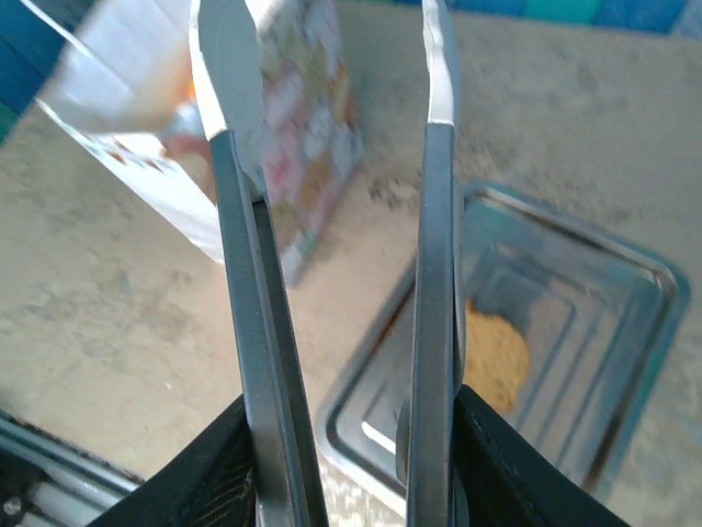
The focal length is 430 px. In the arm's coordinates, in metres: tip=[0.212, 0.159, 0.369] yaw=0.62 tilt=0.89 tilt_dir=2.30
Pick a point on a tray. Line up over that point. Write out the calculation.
Tray: pixel (592, 331)
Where the gripper would land: (410, 435)
Error right in the picture: about 0.189 m
Error up in the picture: about 0.097 m
Picture right, in the arm's axes = (cos(yaw), sin(yaw)) = (cos(0.62), sin(0.62)) = (0.814, 0.581)
Picture up, in the arm's axes = (-sin(yaw), cos(yaw)) = (-0.581, 0.814)
Move = error right * picture right + error up * picture up = 0.189 * (0.814, 0.581) + 0.097 * (-0.581, 0.814) = (0.097, 0.189) m
New position = tip + move = (0.212, 0.159) + (0.097, 0.189) = (0.309, 0.348) m
Distance to move = sqrt(0.097^2 + 0.189^2) = 0.212 m
Lined up before the move (within 0.02 m)? 0.212 >= 0.02, so no
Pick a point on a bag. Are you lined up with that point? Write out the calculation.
Bag: pixel (297, 99)
Where the gripper would land: (410, 435)
Error right in the picture: about -0.070 m
Error up in the picture: about 0.249 m
Picture right, in the arm's axes = (cos(yaw), sin(yaw)) = (cos(0.62), sin(0.62)) = (0.814, 0.581)
Picture up, in the arm's axes = (-sin(yaw), cos(yaw)) = (-0.581, 0.814)
Move = error right * picture right + error up * picture up = -0.070 * (0.814, 0.581) + 0.249 * (-0.581, 0.814) = (-0.202, 0.162) m
New position = tip + move = (0.212, 0.159) + (-0.202, 0.162) = (0.010, 0.321) m
Distance to move = sqrt((-0.202)^2 + 0.162^2) = 0.259 m
Lined up (within 0.02 m)? 0.259 >= 0.02, so no
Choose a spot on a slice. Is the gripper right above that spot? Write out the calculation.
Slice: pixel (494, 356)
Where the gripper would land: (410, 435)
Error right in the picture: about 0.085 m
Error up in the picture: about 0.071 m
Picture right, in the arm's axes = (cos(yaw), sin(yaw)) = (cos(0.62), sin(0.62)) = (0.814, 0.581)
Picture up, in the arm's axes = (-sin(yaw), cos(yaw)) = (-0.581, 0.814)
Move = error right * picture right + error up * picture up = 0.085 * (0.814, 0.581) + 0.071 * (-0.581, 0.814) = (0.028, 0.107) m
New position = tip + move = (0.212, 0.159) + (0.028, 0.107) = (0.240, 0.266) m
Distance to move = sqrt(0.028^2 + 0.107^2) = 0.111 m
Lined up (within 0.02 m)? 0.111 >= 0.02, so no
